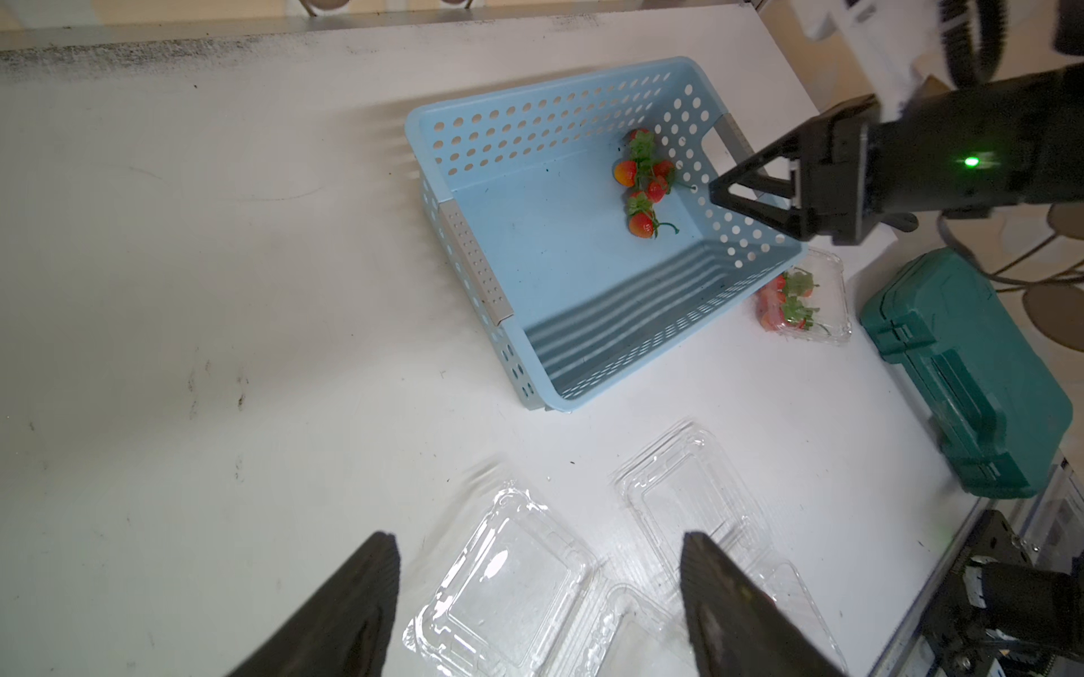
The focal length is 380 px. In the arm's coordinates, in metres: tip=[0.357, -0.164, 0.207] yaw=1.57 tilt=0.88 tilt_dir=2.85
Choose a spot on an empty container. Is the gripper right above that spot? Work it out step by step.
Empty container: at (505, 579)
Going straight down, the gripper lands at: (450, 512)
Error right in the picture ≈ 0.041 m
Error up in the picture ≈ -0.041 m
Picture right, in the arm's axes = (cos(yaw), sin(yaw)) = (cos(1.57), sin(1.57)) = (0.001, 1.000)
Picture up, in the arm's axes = (-sin(yaw), cos(yaw)) = (-1.000, 0.001)
Move = error right × picture right + error up × picture up = 0.041 × (0.001, 1.000) + (-0.041) × (-1.000, 0.001) = (0.041, 0.041) m
New position = tip + move = (0.357, -0.164) + (0.041, 0.041) = (0.398, -0.123) m
Distance to move = √(0.041² + 0.041²) = 0.058 m
Lined up (within 0.02 m)? 0.058 ≥ 0.02, so no
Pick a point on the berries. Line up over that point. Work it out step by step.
Berries: at (642, 182)
Going straight down, the gripper lands at: (450, 512)
Error right in the picture ≈ 0.171 m
Error up in the picture ≈ 0.295 m
Picture right, in the arm's axes = (cos(yaw), sin(yaw)) = (cos(1.57), sin(1.57)) = (0.001, 1.000)
Picture up, in the arm's axes = (-sin(yaw), cos(yaw)) = (-1.000, 0.001)
Move = error right × picture right + error up × picture up = 0.171 × (0.001, 1.000) + 0.295 × (-1.000, 0.001) = (-0.295, 0.171) m
New position = tip + move = (0.357, -0.164) + (-0.295, 0.171) = (0.062, 0.007) m
Distance to move = √((-0.295)² + 0.171²) = 0.341 m
Lined up before moving (within 0.02 m)? 0.341 ≥ 0.02, so no
